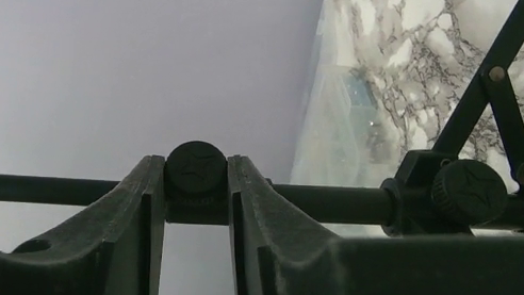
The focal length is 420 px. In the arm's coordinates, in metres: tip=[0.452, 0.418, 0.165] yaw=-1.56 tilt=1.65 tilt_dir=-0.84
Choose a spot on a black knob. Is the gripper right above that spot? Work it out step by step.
Black knob: pixel (470, 194)
Going straight down, the gripper lands at: (421, 187)
Gap right in the picture ≈ 0.001 m
Gap up in the picture ≈ -0.012 m
Picture right, in the arm's axes = (cos(yaw), sin(yaw)) = (cos(-1.56), sin(-1.56)) = (0.011, -1.000)
Picture up, in the arm's axes = (-sin(yaw), cos(yaw)) = (1.000, 0.011)
Move = gap right * picture right + gap up * picture up = 0.001 * (0.011, -1.000) + (-0.012) * (1.000, 0.011) = (-0.012, -0.001) m
Goal = tip + move = (0.452, 0.418) + (-0.012, -0.001) = (0.440, 0.417) m
Length of the move = sqrt((-0.012)^2 + (-0.001)^2) = 0.012 m
Lined up (within 0.02 m)? 0.012 < 0.02, so yes
